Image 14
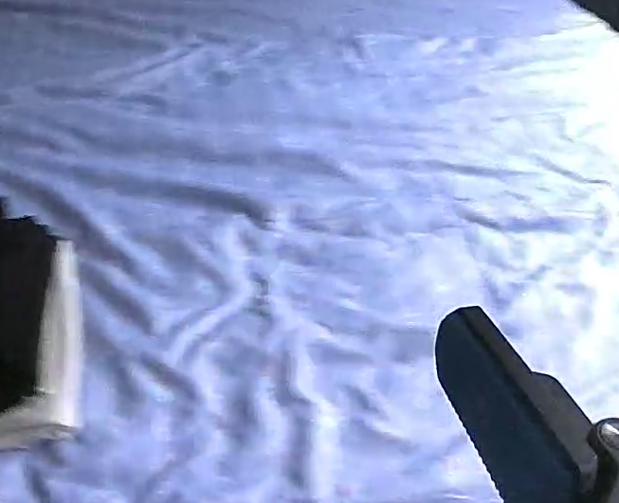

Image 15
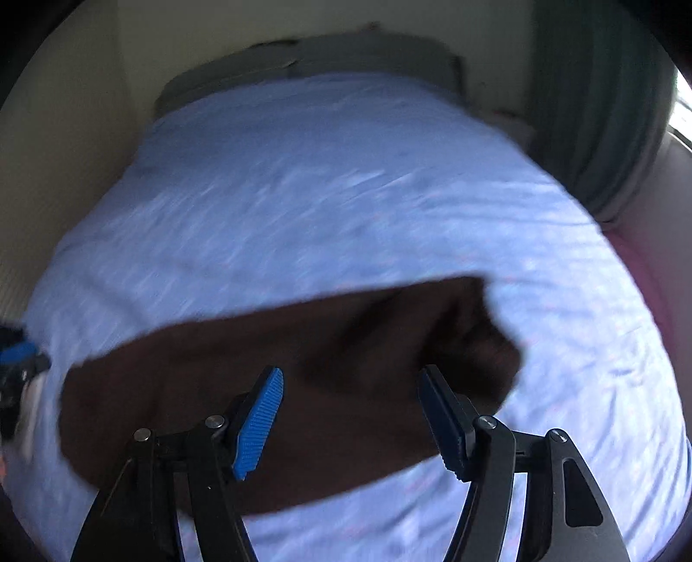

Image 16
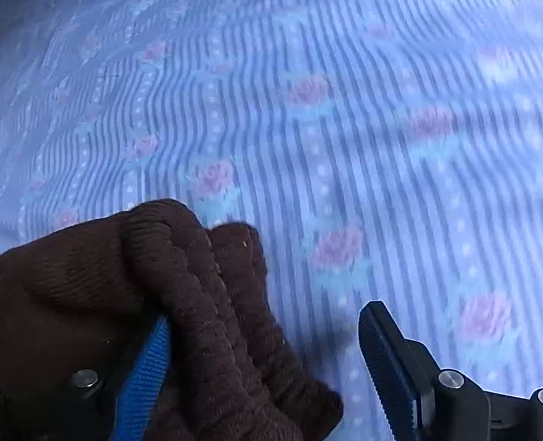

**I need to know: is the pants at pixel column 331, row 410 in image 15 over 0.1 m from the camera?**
yes

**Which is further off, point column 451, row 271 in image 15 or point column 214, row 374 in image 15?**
point column 451, row 271 in image 15

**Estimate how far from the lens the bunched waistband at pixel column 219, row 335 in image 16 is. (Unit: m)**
0.103 m

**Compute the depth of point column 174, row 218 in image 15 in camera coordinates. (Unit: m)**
0.411 m

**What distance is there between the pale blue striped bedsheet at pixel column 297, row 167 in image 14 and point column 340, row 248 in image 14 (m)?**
0.143 m

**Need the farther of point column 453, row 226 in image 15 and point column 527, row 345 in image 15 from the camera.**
point column 453, row 226 in image 15

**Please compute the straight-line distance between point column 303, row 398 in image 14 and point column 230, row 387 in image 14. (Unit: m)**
0.070 m

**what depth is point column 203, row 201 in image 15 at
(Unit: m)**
0.439 m

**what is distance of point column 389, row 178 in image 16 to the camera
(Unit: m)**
0.144 m

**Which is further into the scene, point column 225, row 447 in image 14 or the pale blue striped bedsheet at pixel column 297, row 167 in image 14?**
the pale blue striped bedsheet at pixel column 297, row 167 in image 14

